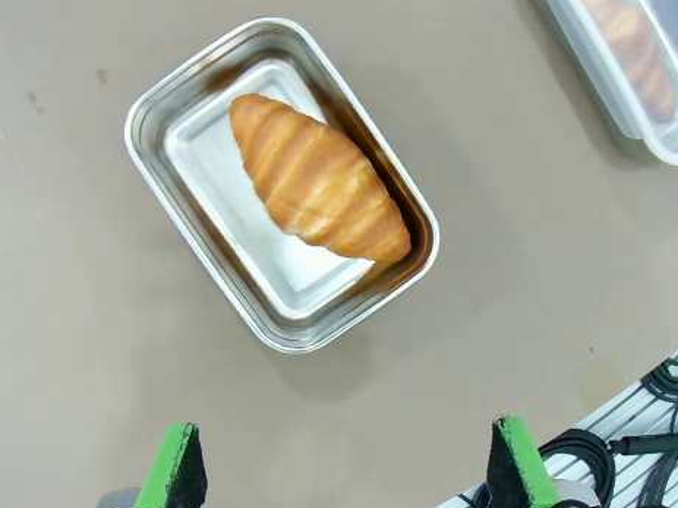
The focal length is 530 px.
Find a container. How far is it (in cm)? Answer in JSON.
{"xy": [297, 293], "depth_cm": 36.5}
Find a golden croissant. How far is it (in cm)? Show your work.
Pixel: (315, 180)
Edges: (260, 95), (363, 257)
Size in the image = sqrt((363 - 260)^2 + (257 - 95)^2) = 192 px
True size ≈ 12.3 cm
Distance = focal length * true size / size in the image = 530 * 12.3 / 192 = 34.0 cm
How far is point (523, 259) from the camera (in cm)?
37.1
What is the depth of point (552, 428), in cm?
39.2
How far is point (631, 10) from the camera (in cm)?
30.5
